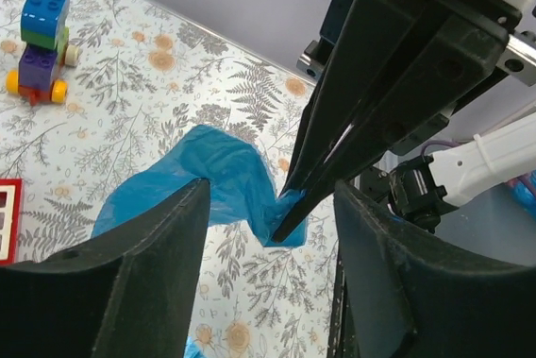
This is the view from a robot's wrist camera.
Suppose someone pokes the red toy block @ [0, 194] so it slides right in the picture; does it go away from the centre or toward the centre of the frame? toward the centre
If each half of the frame held a separate inventory, which half's inventory, left or right, would be missing the red toy block @ [0, 194]? right
From the camera's view, to which side is the gripper displaced from the multicoloured toy-brick car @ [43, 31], right or left? right
Which of left or right would make the claim 'the multicoloured toy-brick car isn't on the gripper's ___' a lie, judging by the camera view? left
